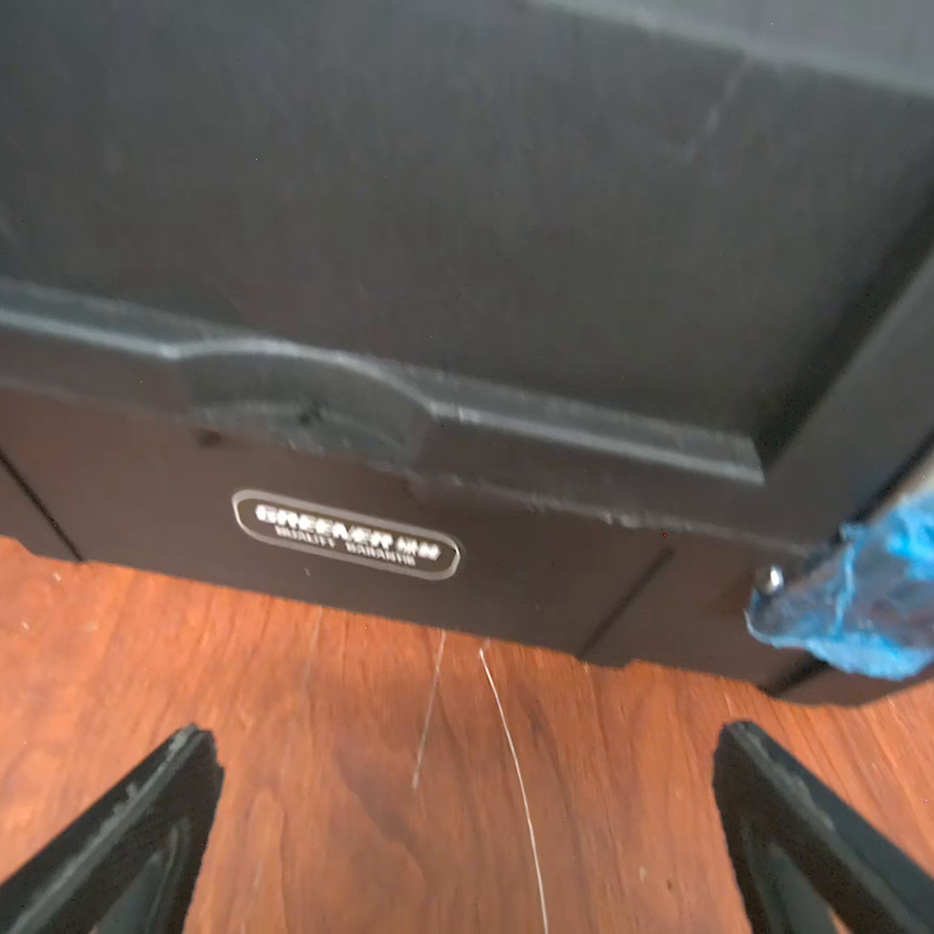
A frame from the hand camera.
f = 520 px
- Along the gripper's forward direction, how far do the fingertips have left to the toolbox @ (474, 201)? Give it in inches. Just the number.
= 0.8
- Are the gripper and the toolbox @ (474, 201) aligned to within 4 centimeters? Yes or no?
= No.
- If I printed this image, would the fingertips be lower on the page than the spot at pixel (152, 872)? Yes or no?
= No.
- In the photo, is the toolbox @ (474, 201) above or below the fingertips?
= Above.
